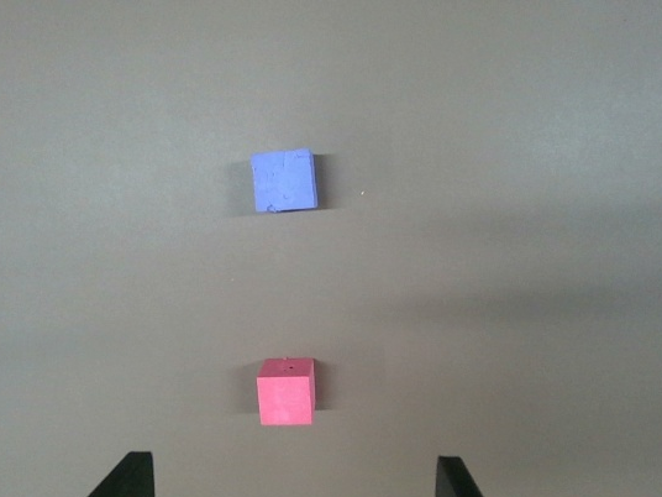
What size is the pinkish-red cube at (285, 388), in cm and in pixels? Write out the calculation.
Actual size ≈ 7.7 cm
Edge pixels: (285, 359), (285, 424)
Apparent size = 424 - 359 = 65 px
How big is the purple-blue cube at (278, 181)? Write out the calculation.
Actual size ≈ 6.1 cm
Edge pixels: (254, 184), (313, 177)
Apparent size = √((313 - 254)² + (184 - 177)²) = 59 px
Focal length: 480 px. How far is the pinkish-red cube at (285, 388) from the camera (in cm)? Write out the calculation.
Depth = focal length · actual size / apparent size = 480 · 7.7 / 65 = 56.9 cm
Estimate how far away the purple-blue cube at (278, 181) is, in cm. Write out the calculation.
Depth = focal length · actual size / apparent size = 480 · 6.1 / 59 = 49.6 cm
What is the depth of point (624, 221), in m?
0.539
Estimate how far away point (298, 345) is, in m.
0.590
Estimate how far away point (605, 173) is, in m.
0.529
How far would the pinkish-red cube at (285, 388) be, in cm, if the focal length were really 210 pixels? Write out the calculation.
Depth = focal length · actual size / apparent size = 210 · 7.7 / 65 = 24.9 cm
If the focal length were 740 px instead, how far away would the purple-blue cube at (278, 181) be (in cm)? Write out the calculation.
Depth = focal length · actual size / apparent size = 740 · 6.1 / 59 = 76.5 cm
